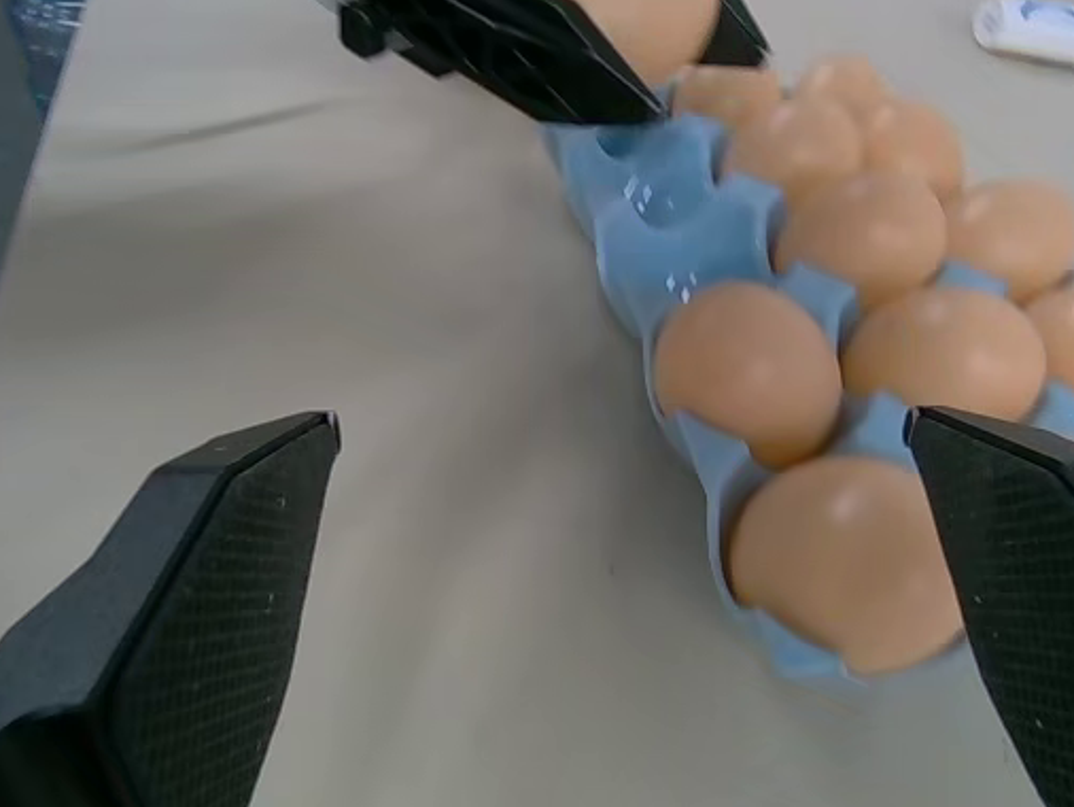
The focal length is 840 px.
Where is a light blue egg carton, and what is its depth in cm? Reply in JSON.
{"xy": [673, 232], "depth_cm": 24.7}
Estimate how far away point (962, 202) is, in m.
0.255
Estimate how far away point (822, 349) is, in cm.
19.1
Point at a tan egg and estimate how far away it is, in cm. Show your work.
Pixel: (835, 551)
Edge pixels: (804, 463), (868, 674)
Span in pixels = sqrt((868 - 804)^2 + (674 - 463)^2) = 220 px
True span: about 4.1 cm
Depth = focal length * true span / span in pixels = 840 * 4.1 / 220 = 15.7 cm
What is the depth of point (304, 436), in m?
0.090
